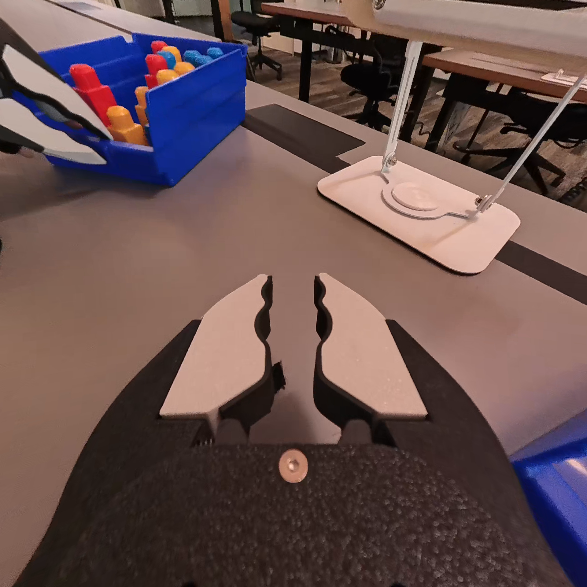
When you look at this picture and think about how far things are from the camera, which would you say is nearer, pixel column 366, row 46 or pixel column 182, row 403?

Pixel column 182, row 403.

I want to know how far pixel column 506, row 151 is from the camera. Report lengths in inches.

Close to 68.4 in.

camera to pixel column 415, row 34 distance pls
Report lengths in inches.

8.8 in from the camera.

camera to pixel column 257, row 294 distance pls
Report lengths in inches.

Depth: 4.3 in.

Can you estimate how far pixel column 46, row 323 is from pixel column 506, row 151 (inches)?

Straight line: 98.9 in.

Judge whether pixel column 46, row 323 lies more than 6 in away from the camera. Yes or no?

yes

